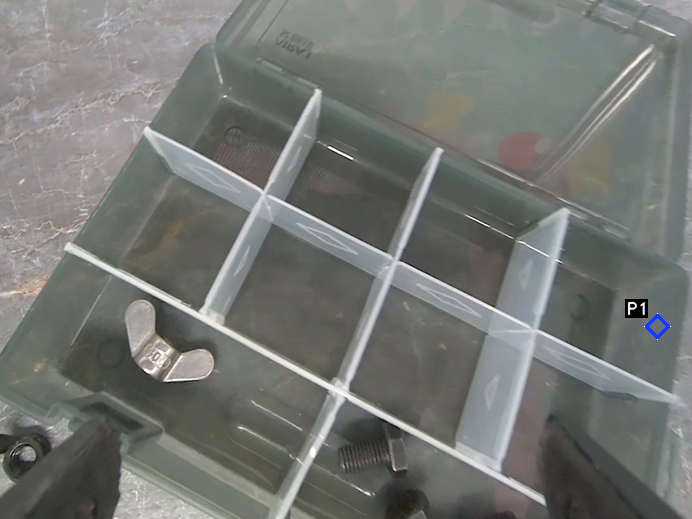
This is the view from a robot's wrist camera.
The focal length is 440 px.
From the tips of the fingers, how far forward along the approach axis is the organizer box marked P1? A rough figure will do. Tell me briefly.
13 cm or so.
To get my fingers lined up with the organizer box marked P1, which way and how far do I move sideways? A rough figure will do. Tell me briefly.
18 cm right.
